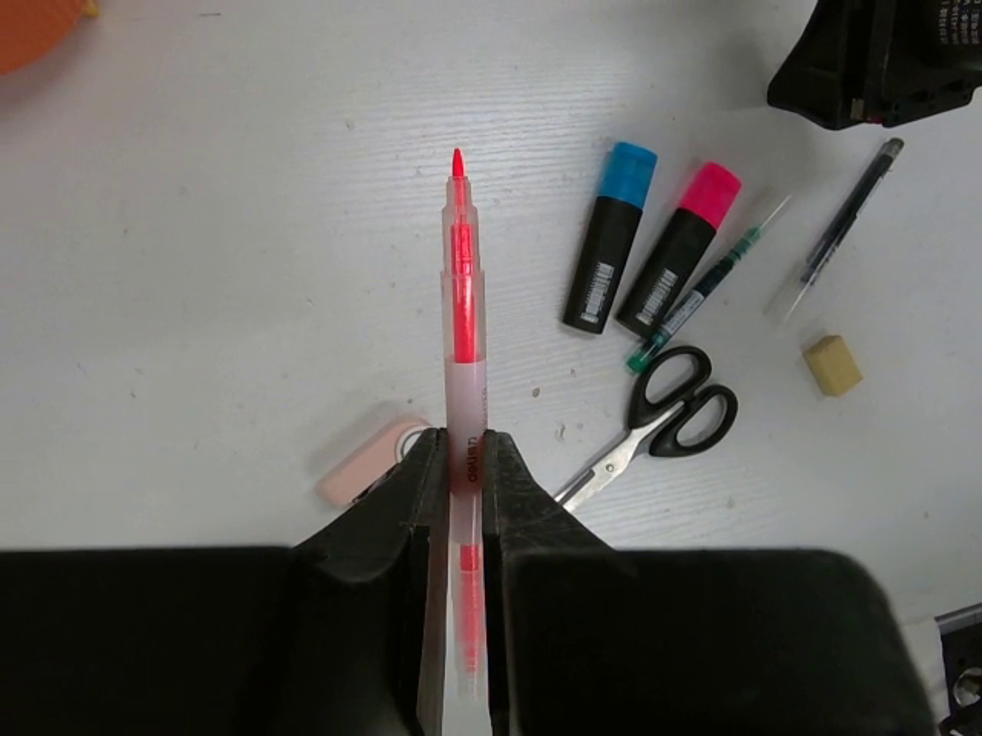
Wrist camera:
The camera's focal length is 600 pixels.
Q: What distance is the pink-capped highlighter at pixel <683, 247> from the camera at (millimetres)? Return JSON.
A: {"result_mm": 336}
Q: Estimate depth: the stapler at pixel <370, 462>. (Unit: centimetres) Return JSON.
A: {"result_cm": 30.1}
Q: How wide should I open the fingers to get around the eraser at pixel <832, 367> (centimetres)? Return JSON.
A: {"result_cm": 2.6}
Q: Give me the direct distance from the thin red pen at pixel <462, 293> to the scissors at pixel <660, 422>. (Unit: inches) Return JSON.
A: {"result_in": 9.8}
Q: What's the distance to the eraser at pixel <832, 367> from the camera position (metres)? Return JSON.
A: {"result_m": 0.367}
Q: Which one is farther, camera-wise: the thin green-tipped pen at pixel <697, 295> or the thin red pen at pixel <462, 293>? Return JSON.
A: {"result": "thin green-tipped pen"}
